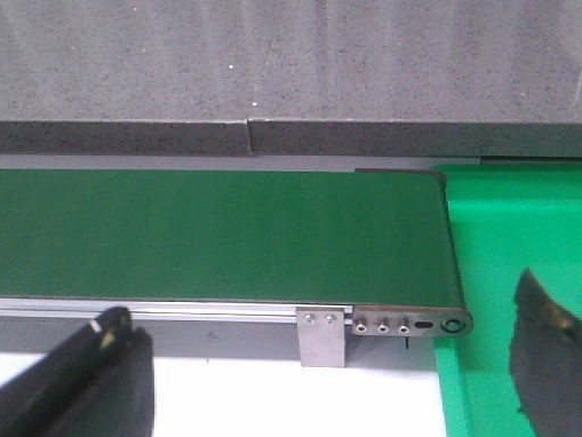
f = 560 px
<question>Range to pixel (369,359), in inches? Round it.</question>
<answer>17in</answer>
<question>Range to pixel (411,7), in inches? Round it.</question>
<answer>28in</answer>
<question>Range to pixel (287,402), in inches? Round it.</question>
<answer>16in</answer>
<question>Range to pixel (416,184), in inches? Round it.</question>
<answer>19in</answer>
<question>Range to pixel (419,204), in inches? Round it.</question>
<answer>18in</answer>
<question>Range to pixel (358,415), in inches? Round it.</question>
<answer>16in</answer>
